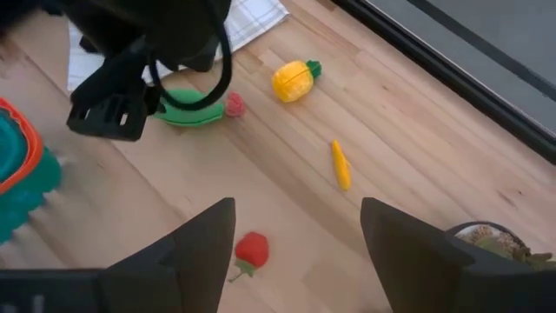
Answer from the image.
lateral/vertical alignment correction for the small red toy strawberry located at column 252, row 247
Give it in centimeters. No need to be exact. 4 cm left, 15 cm down.
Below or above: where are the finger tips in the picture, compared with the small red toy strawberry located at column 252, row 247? Above.
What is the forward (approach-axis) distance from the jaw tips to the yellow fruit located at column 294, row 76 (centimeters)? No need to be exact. 28 cm.
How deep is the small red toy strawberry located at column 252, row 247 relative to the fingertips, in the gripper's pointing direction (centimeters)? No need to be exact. 17 cm.
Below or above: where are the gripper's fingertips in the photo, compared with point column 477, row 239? Above.
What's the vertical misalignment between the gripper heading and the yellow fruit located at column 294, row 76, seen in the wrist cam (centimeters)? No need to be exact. 3 cm up.
